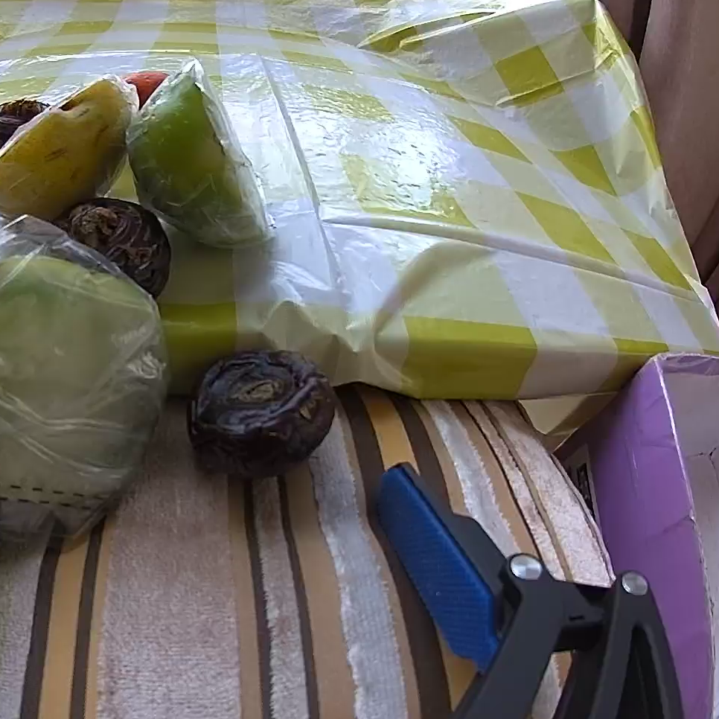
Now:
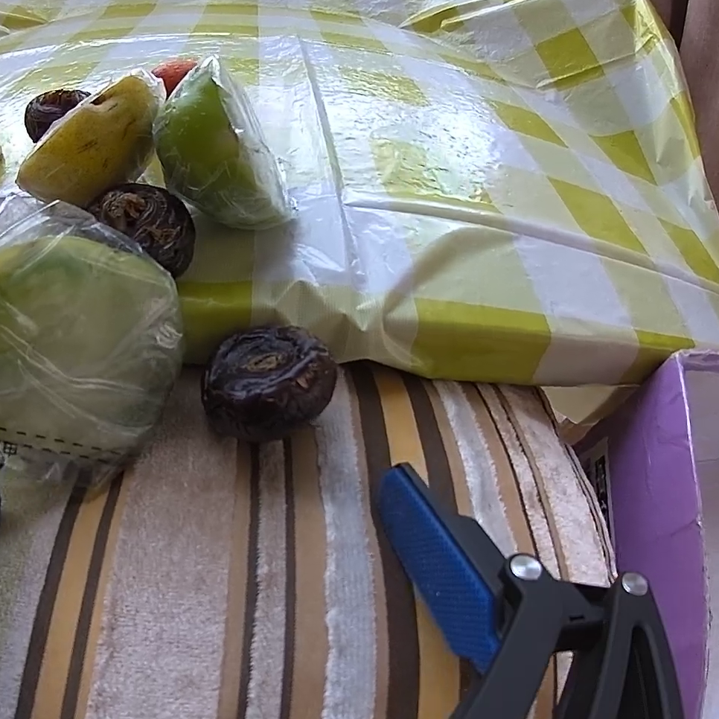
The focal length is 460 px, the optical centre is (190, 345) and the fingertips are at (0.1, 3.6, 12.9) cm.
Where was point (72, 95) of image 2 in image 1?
[33, 105]
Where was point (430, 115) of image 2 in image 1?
[397, 132]
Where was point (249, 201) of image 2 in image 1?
[234, 218]
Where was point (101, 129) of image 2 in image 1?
[71, 136]
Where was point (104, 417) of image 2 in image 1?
[85, 460]
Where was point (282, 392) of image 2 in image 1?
[284, 425]
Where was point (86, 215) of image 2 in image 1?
[58, 231]
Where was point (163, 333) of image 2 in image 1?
[145, 362]
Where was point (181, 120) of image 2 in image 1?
[161, 129]
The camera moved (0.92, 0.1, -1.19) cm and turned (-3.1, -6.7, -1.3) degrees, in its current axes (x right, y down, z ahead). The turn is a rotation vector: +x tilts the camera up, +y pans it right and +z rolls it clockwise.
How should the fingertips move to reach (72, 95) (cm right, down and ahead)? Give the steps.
Match in image 1: (33, 105)
Lens distortion: too large to triangulate
Depth ~ 18.9 cm
Right of the camera ~ -5.6 cm
Down from the camera ~ -11.8 cm
From the fingertips = (right, down, depth) - fingertips = (-5.6, -11.8, 18.9) - (0.1, 3.6, 12.9) = (-5.7, -15.4, 6.0) cm
Is that point where the fingertips would close? no
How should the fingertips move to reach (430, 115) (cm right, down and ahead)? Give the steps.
Match in image 1: (397, 132)
Lens distortion: too large to triangulate
Depth ~ 22.0 cm
Right of the camera ~ 14.2 cm
Down from the camera ~ -13.6 cm
From the fingertips = (right, down, depth) - fingertips = (14.2, -13.6, 22.0) - (0.1, 3.6, 12.9) = (14.1, -17.2, 9.1) cm
Is that point where the fingertips would close? no
